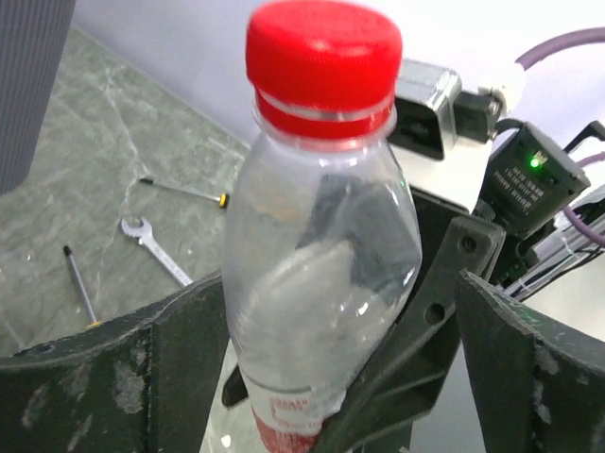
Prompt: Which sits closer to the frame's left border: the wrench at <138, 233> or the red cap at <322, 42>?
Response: The wrench.

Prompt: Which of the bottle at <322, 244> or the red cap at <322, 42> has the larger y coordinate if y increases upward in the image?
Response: The red cap.

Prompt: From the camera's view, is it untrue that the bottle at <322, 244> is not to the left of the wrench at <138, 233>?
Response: No.

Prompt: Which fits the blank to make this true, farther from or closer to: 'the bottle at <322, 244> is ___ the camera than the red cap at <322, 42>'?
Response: Farther from.

